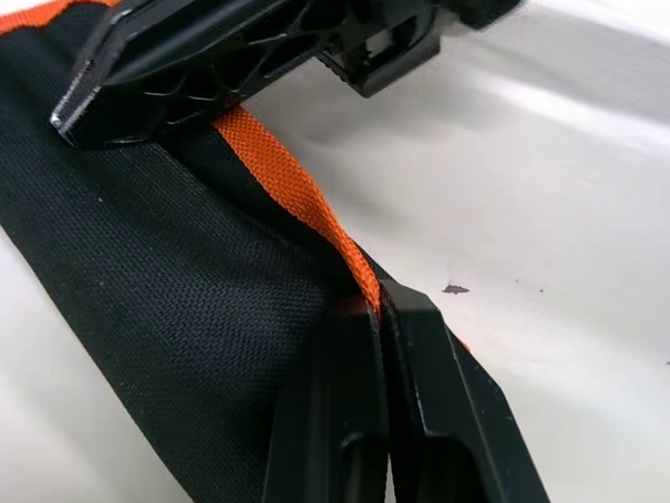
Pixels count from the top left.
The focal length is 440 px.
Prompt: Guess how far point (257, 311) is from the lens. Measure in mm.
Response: around 91 millimeters

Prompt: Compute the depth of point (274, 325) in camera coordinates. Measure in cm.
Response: around 9.0 centimeters

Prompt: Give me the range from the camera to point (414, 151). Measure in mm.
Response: around 146 millimeters

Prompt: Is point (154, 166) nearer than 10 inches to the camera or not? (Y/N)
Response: Y

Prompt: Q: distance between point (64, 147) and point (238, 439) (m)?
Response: around 0.086 meters

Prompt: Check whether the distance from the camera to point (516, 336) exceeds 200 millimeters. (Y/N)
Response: N

